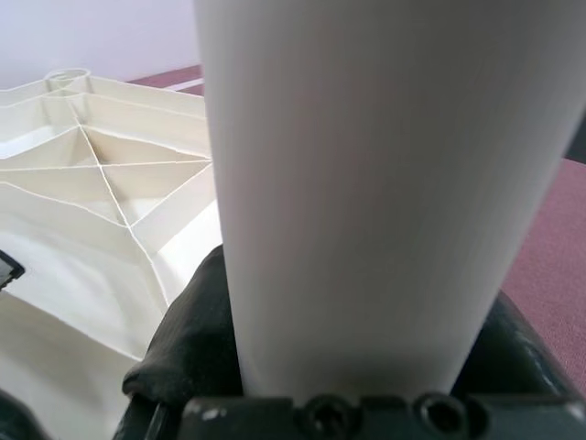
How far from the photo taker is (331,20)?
43 mm

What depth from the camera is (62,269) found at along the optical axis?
0.743ft

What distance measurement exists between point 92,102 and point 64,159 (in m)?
0.116

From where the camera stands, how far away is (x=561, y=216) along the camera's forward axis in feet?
1.097

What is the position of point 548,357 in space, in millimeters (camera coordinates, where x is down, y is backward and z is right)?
(26, -67, 46)

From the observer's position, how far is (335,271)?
6.0 centimetres

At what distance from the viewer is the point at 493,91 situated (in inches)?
1.78

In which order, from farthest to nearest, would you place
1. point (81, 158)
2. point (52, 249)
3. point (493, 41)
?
point (81, 158), point (52, 249), point (493, 41)

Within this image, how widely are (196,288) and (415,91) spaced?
0.166ft

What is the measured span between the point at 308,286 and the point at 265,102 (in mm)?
31

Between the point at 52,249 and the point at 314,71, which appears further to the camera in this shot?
the point at 52,249

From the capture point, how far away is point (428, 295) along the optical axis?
0.061 meters

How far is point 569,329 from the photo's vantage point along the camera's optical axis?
0.235 metres

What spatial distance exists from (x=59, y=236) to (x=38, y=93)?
29.4 centimetres

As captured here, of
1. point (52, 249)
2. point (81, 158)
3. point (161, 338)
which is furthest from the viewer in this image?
point (81, 158)

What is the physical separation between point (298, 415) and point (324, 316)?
1.7 cm

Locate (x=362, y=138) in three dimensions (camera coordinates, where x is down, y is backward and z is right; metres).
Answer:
(-0.010, -0.049, 0.009)

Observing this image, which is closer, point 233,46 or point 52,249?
point 233,46

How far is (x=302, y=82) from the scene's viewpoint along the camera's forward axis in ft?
0.154

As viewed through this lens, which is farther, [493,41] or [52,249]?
[52,249]

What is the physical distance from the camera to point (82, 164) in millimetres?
354

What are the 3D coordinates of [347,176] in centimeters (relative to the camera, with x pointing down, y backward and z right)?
(-0.5, -5.2, 0.7)

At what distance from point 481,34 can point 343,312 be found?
46 mm
